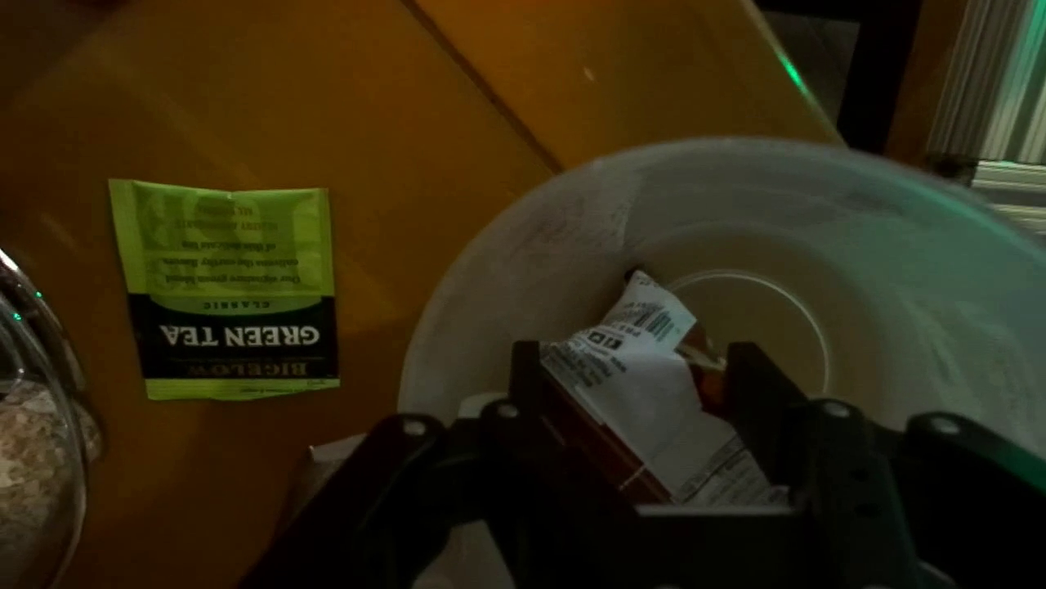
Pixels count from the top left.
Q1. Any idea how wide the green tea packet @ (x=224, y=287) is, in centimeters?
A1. 6.7

